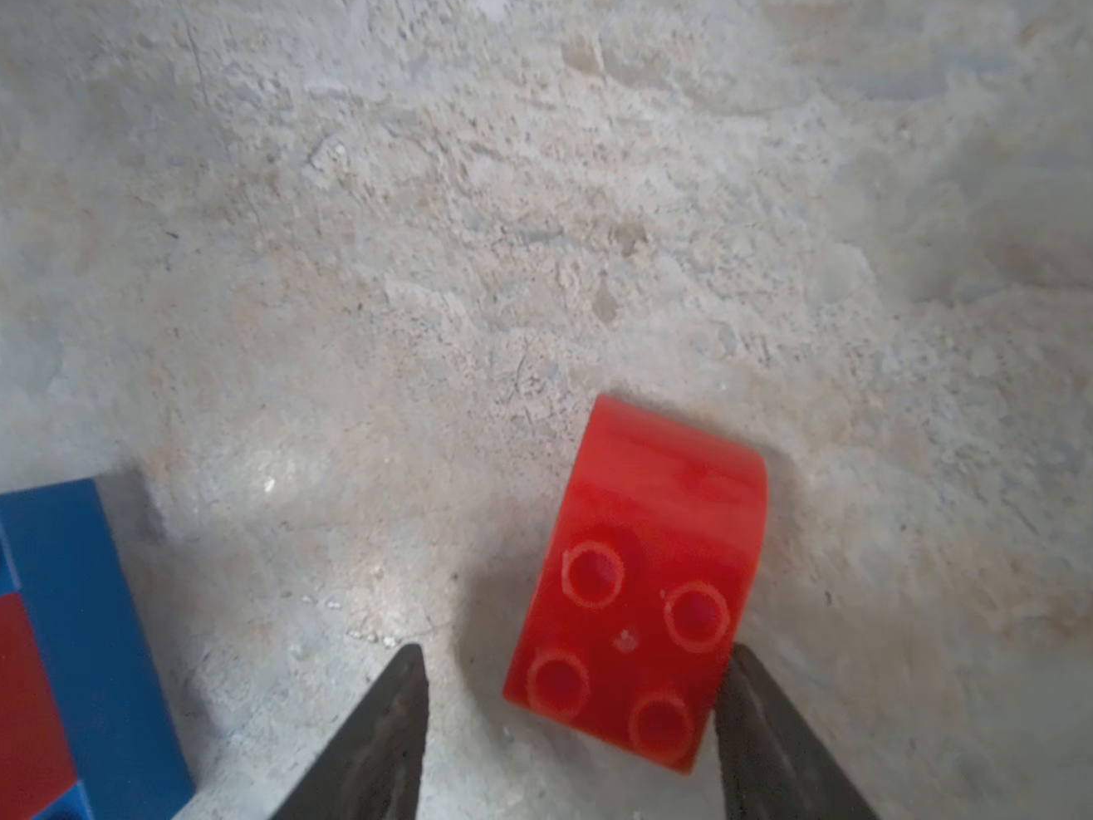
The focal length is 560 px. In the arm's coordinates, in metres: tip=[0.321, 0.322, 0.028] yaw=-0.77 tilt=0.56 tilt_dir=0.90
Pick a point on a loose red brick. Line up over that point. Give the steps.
Loose red brick: at (640, 583)
Where the gripper would land: (575, 669)
Offset right in the image ≈ 0.009 m
Offset up in the image ≈ 0.016 m
Image right, in the arm's axes = (cos(yaw), sin(yaw)) = (cos(-0.77), sin(-0.77)) = (0.718, -0.696)
Image up, in the arm's axes = (-sin(yaw), cos(yaw)) = (0.696, 0.718)
Move = offset right × image right + offset up × image up = 0.009 × (0.718, -0.696) + 0.016 × (0.696, 0.718) = (0.018, 0.005) m
New position = tip + move = (0.321, 0.322) + (0.018, 0.005) = (0.339, 0.327) m
Distance to move = √(0.018² + 0.005²) = 0.019 m
Lined up before moving (within 0.02 m)? 0.019 < 0.02, so yes
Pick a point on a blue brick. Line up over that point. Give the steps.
Blue brick: at (57, 583)
Where the gripper would land: (575, 669)
Offset right in the image ≈ -0.095 m
Offset up in the image ≈ 0.011 m
Image right, in the arm's axes = (cos(yaw), sin(yaw)) = (cos(-0.77), sin(-0.77)) = (0.718, -0.696)
Image up, in the arm's axes = (-sin(yaw), cos(yaw)) = (0.696, 0.718)
Move = offset right × image right + offset up × image up = -0.095 × (0.718, -0.696) + 0.011 × (0.696, 0.718) = (-0.061, 0.074) m
New position = tip + move = (0.321, 0.322) + (-0.061, 0.074) = (0.260, 0.396) m
Distance to move = √((-0.061)² + 0.074²) = 0.096 m
Lined up before moving (within 0.02 m)? 0.096 ≥ 0.02, so no
